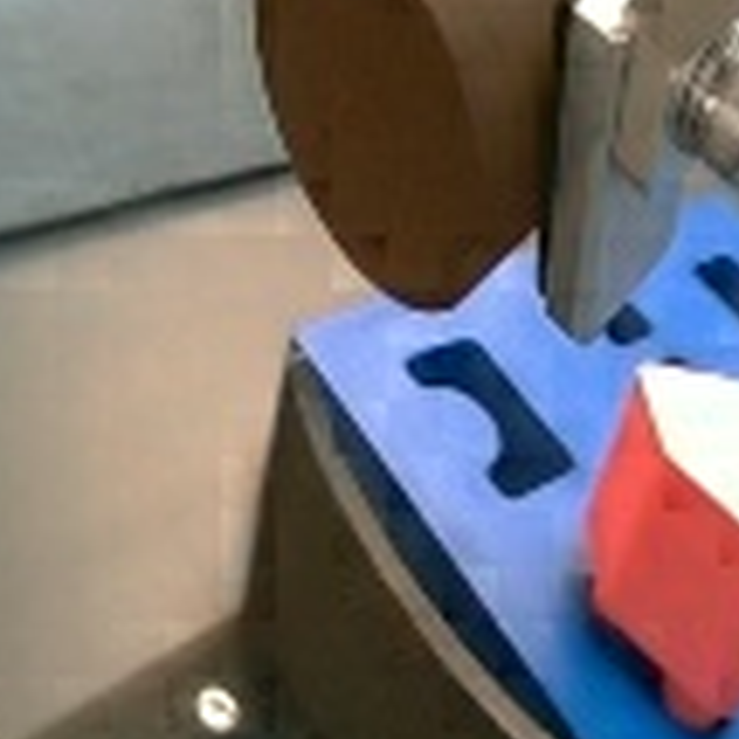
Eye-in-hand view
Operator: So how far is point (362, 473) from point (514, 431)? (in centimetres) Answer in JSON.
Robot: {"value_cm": 5.8}
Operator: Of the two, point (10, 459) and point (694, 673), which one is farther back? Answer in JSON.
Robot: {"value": "point (10, 459)"}
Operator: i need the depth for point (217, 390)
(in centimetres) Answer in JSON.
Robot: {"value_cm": 37.6}
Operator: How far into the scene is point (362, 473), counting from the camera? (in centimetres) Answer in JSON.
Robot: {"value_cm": 30.6}
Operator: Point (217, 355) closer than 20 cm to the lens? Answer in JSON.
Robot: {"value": false}
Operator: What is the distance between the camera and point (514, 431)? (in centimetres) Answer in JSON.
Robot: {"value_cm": 33.8}
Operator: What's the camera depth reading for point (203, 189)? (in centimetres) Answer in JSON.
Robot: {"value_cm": 44.9}
